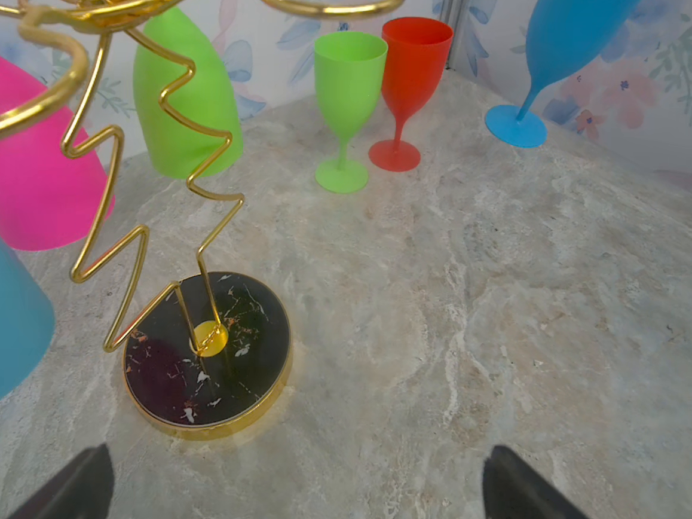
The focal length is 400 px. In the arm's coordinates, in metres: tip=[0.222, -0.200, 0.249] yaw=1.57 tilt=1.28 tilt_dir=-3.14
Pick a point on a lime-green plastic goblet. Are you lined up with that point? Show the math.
Lime-green plastic goblet: at (355, 75)
Where the gripper would land if lowered vertically: below the picture
Error right in the picture ~ 0.068 m
Error up in the picture ~ 0.390 m
Picture right, in the arm's axes = (cos(yaw), sin(yaw)) = (cos(1.57), sin(1.57)) = (0.001, 1.000)
Picture up, in the arm's axes = (-sin(yaw), cos(yaw)) = (-1.000, 0.001)
Move = error right * picture right + error up * picture up = 0.068 * (0.001, 1.000) + 0.390 * (-1.000, 0.001) = (-0.390, 0.068) m
Goal = tip + move = (0.222, -0.200) + (-0.390, 0.068) = (-0.168, -0.132) m
Length of the move = sqrt((-0.390)**2 + 0.068**2) = 0.396 m
Lined up (within 0.02 m)? 0.396 >= 0.02, so no
